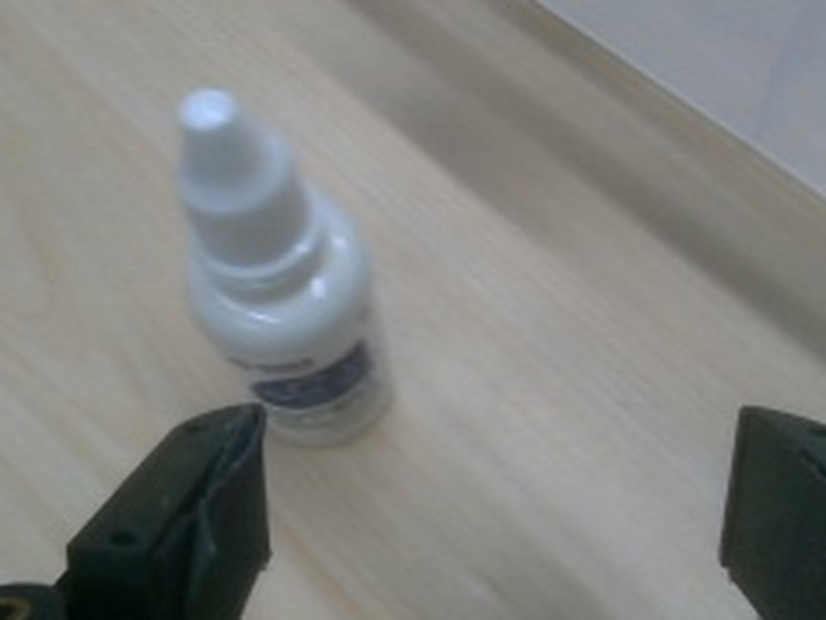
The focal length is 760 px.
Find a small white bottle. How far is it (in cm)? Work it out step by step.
Location: (281, 264)
Edges: (190, 278), (363, 251)
Size in pixels = √((363 − 190)² + (278 − 251)²) = 175 px
Real size ≈ 2.7 cm
Depth = focal length × real size / size in pixels = 760 × 2.7 / 175 = 11.7 cm
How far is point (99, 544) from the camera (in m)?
0.07
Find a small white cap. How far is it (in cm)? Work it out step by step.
Location: (243, 194)
Edges: (204, 89), (266, 260)
Size in pixels = √((266 − 204)² + (260 − 89)²) = 182 px
Real size ≈ 2.4 cm
Depth = focal length × real size / size in pixels = 760 × 2.4 / 182 = 10.0 cm
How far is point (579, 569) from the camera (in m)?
0.15
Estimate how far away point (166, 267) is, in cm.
18.1
